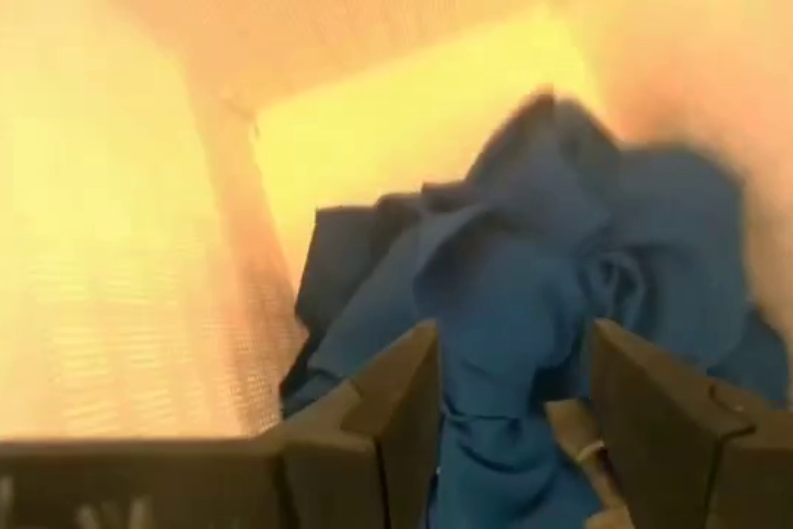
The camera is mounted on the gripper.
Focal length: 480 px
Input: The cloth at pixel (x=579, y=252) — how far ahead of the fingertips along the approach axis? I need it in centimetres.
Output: About 10.1 cm
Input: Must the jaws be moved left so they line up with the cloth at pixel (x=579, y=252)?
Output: No
